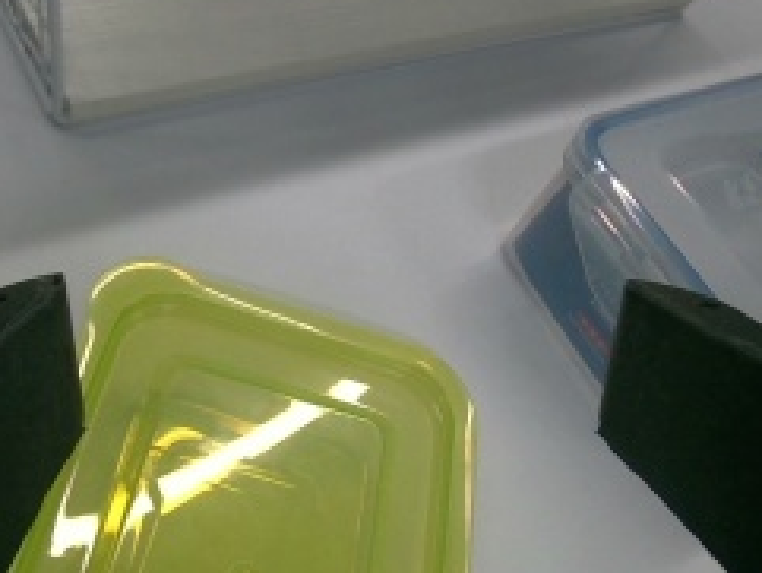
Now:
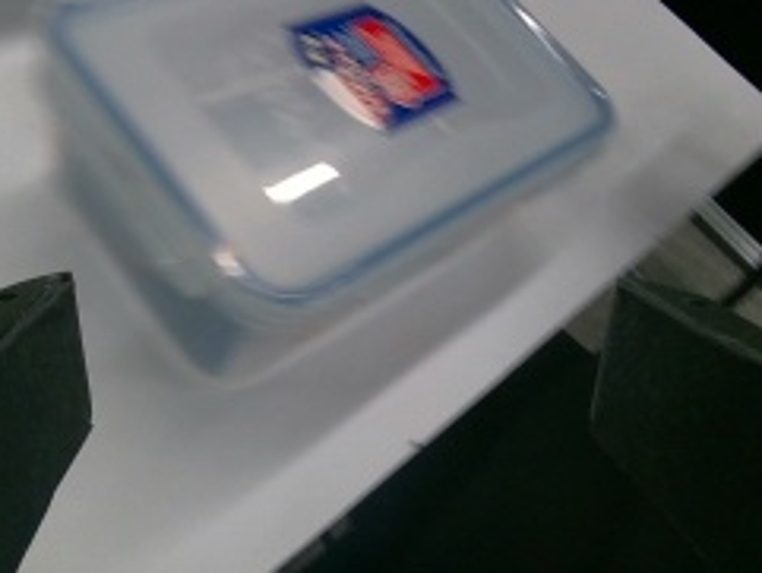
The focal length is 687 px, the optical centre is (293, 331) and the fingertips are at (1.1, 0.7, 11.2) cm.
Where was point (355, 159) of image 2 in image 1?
out of view
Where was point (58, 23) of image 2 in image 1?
[592, 138]
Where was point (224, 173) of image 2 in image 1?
[740, 281]
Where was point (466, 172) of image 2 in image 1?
out of view
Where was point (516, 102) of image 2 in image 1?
out of view
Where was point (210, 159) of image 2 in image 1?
[728, 268]
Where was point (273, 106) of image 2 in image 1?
out of view
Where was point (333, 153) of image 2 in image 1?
out of view
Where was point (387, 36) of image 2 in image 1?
out of view
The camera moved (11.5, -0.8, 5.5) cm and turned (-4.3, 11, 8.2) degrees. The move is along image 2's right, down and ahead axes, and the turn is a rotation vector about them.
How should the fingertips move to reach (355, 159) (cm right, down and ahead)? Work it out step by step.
In image 1: out of view, so can't triangulate
Depth by eye ~ 20.5 cm
Right of the camera = (x - centre x) * depth / focal length = (355 - 293) * 20.5 / 687 = 1.9 cm
Down from the camera = (y - centre y) * depth / focal length = (159 - 331) * 20.5 / 687 = -5.1 cm
From the fingertips = (right, down, depth) - fingertips = (1.9, -5.1, 20.5) - (1.1, 0.7, 11.2) = (0.8, -5.8, 9.3) cm
Between the fingers? no
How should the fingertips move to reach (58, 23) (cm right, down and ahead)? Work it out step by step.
In image 1: (592, 138)
Lens distortion: small
With the camera's turn undone = (592, 138) rotated by (4.3, -11, -8.2) degrees = (419, 64)
Disparity in x = 419 - 58 = 361 px
Pixels from centre = 419 - 293 = 126 px
Depth = (focal length * move right - pixels from centre * move ahead) / disparity = (687 * 11.5 - 126 * 5.5) / 361 = (7900.5 - 693) / 361 = 7207.5 / 361 = 20.0 cm
Right of the camera = (x - centre x) * depth / focal length = (58 - 293) * 20.0 / 687 = -6.8 cm
Down from the camera = (y - centre y) * depth / focal length = (23 - 331) * 20.0 / 687 = -9.0 cm
From the fingertips = (right, down, depth) - fingertips = (-6.8, -9.0, 20.0) - (1.1, 0.7, 11.2) = (-7.9, -9.7, 8.8) cm
Between the fingers? no
